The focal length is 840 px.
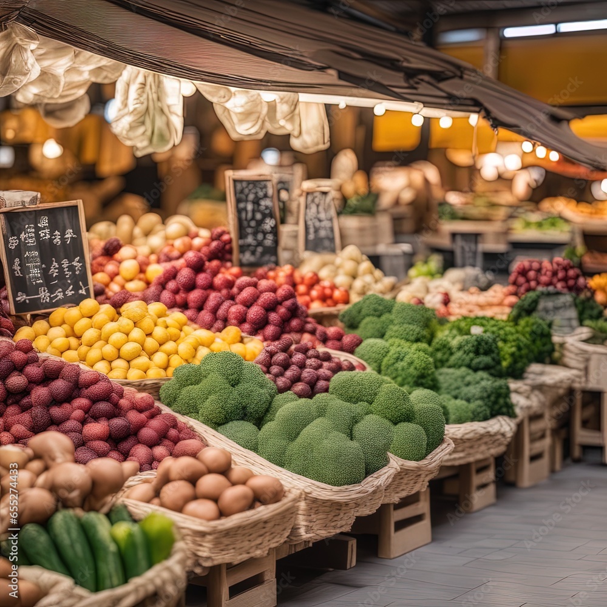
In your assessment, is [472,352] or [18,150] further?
[18,150]

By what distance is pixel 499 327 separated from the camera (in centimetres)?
550

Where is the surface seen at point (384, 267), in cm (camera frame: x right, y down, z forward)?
(78, -35, 808)

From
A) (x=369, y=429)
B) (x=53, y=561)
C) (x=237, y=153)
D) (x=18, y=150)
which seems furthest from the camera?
(x=237, y=153)

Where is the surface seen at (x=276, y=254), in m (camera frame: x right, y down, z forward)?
(-0.18, -0.34, 5.73)

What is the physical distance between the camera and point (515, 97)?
20.9ft

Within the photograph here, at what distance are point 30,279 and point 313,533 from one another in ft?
6.41

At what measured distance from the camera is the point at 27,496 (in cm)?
242

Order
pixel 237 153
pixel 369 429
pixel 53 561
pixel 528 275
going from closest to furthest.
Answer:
pixel 53 561 → pixel 369 429 → pixel 528 275 → pixel 237 153

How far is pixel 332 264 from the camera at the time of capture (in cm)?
634

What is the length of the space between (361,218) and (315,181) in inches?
66.3

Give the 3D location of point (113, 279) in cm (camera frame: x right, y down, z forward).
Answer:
(-113, -14, 503)

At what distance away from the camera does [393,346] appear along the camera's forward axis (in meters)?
4.81

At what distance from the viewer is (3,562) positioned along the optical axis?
232 centimetres

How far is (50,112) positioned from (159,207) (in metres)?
4.80

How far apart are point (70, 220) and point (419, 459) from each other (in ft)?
7.20

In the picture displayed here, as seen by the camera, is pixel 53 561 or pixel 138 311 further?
pixel 138 311

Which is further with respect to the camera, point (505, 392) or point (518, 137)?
point (518, 137)

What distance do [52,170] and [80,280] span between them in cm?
438

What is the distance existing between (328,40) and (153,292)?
5.94 feet

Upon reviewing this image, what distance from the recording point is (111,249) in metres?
5.26

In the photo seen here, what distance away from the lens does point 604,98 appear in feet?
29.0

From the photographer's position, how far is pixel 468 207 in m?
9.38
